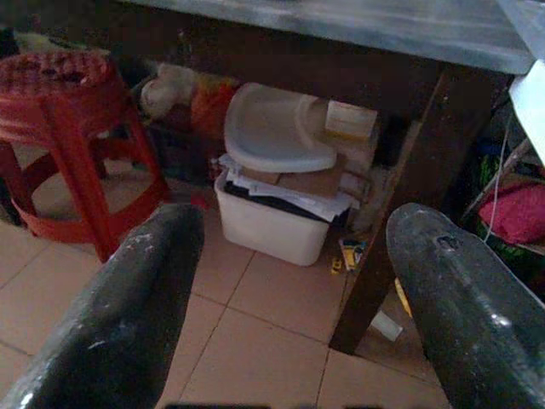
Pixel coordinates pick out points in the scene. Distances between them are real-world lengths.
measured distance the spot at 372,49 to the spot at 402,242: 12.6 in
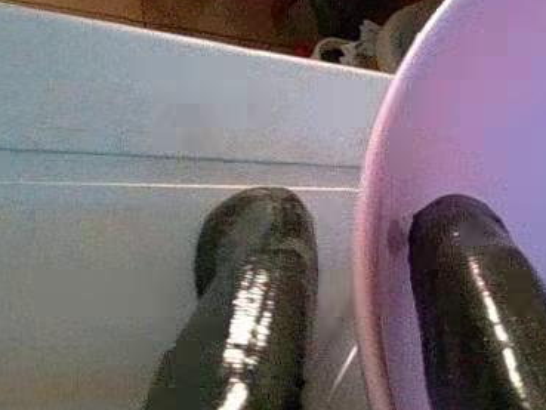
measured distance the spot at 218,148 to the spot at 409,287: 1.7 in
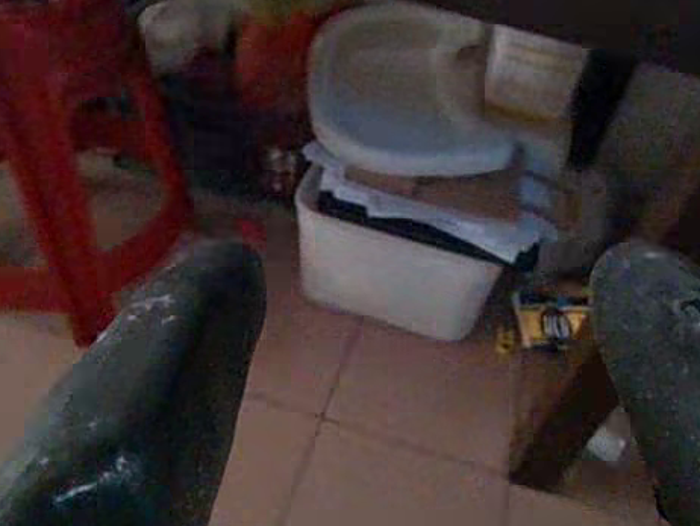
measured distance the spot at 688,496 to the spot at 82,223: 31.0 in
